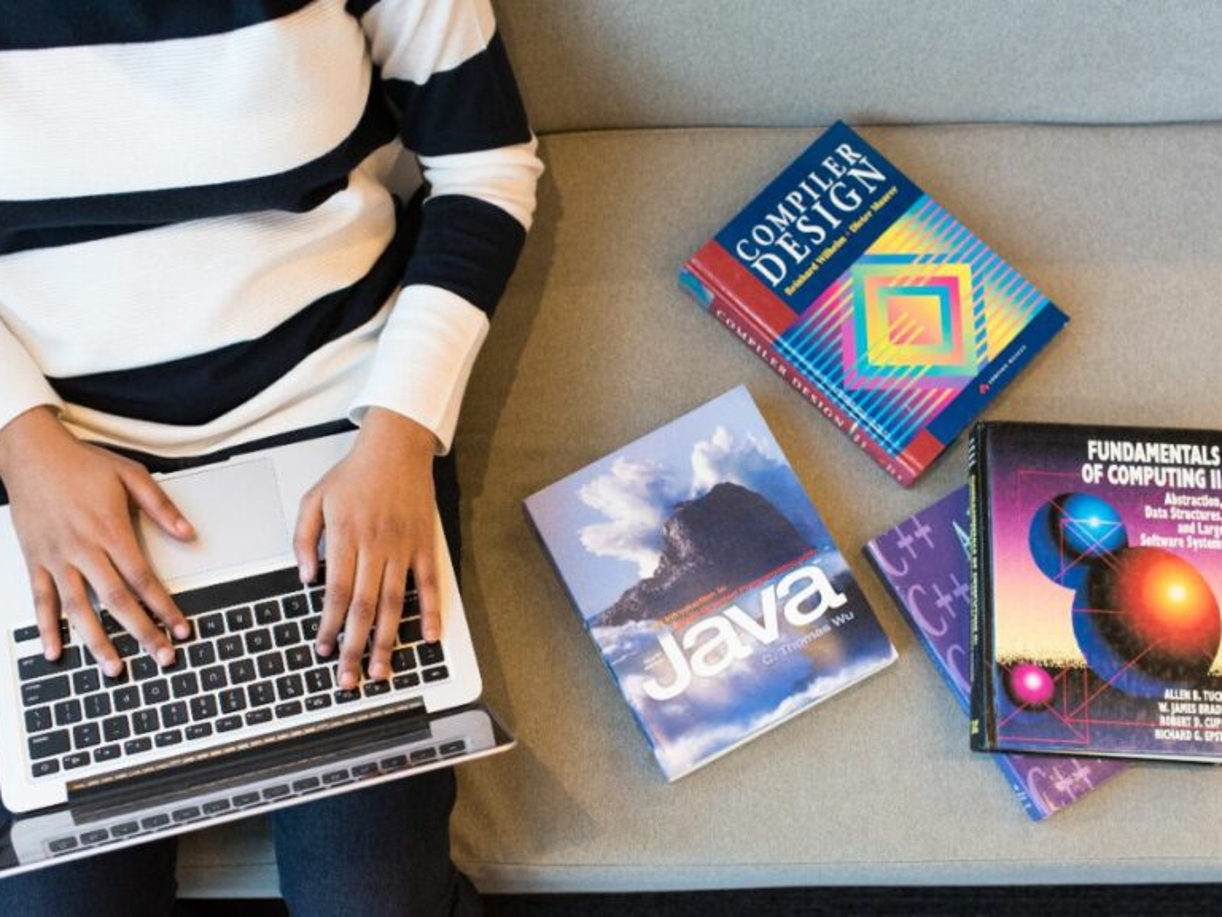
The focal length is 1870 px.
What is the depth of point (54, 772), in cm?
115.8
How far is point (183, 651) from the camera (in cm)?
118.7
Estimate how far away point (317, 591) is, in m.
1.209
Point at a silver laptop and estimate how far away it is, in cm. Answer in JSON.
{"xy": [212, 685], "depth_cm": 117.9}
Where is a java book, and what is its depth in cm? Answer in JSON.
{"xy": [708, 583], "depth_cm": 130.9}
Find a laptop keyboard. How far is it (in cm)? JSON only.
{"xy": [202, 674], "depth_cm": 118.2}
